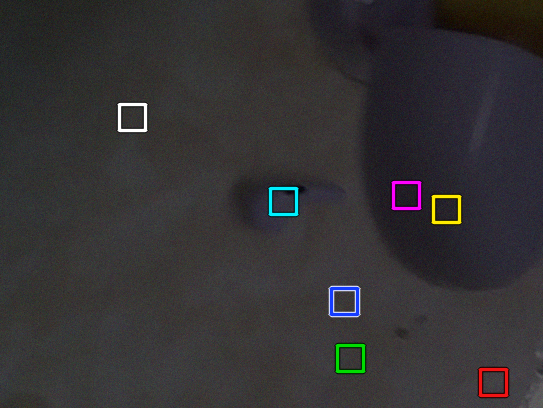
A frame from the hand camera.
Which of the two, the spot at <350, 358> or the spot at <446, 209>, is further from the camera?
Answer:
The spot at <350, 358> sits farther back.
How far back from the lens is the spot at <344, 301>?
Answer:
The depth is 0.265 m.
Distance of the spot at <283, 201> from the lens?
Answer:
Around 0.253 m.
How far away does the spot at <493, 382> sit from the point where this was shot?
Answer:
Looks like 0.269 m.
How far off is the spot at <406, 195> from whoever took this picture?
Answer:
That's 0.096 m.
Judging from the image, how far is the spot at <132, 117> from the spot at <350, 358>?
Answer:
Around 0.105 m, point to point.
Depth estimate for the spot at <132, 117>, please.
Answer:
That's 0.262 m.
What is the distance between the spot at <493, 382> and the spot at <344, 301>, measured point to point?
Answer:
About 0.061 m, straight-line.
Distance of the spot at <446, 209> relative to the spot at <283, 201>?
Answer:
About 0.159 m.
